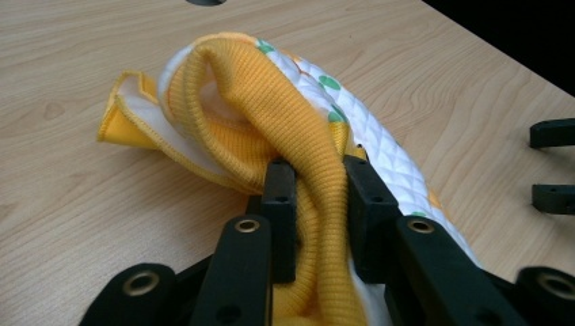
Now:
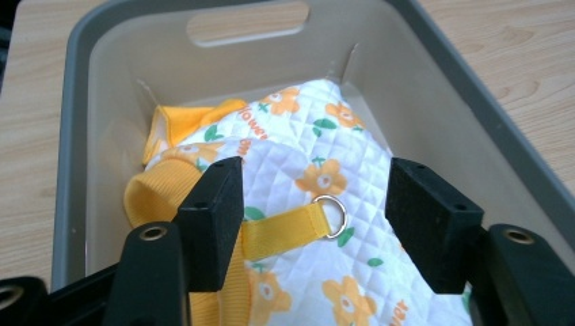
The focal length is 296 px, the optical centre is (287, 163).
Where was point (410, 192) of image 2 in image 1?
on the gripper
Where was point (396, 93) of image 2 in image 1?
out of view
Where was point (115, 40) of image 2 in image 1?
out of view
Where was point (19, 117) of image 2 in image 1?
out of view
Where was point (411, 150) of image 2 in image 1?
out of view
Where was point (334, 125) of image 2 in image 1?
out of view
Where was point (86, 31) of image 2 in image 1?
out of view
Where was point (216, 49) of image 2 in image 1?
out of view
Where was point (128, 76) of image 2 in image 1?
out of view
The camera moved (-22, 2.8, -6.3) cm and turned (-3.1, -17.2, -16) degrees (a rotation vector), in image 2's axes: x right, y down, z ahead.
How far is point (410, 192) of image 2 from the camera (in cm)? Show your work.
Match in image 1: it moves with the camera, so can't triangulate
Estimated depth ≈ 8.7 cm
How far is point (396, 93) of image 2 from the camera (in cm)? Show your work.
Match in image 1: out of view, so can't triangulate
Estimated depth ≈ 20.8 cm
